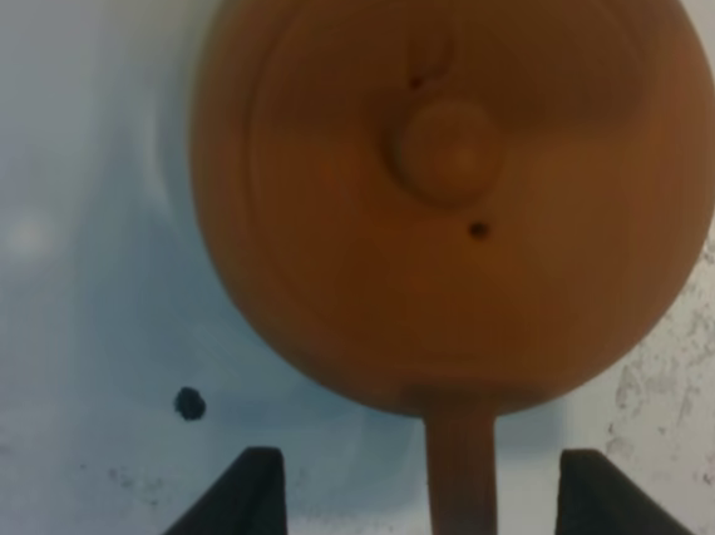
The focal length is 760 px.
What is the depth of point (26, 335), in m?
0.182
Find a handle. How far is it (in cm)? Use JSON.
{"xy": [460, 486], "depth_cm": 12.1}
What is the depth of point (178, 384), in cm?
18.3
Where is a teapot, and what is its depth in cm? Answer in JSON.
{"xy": [450, 184], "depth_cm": 10.3}
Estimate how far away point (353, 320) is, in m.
0.112
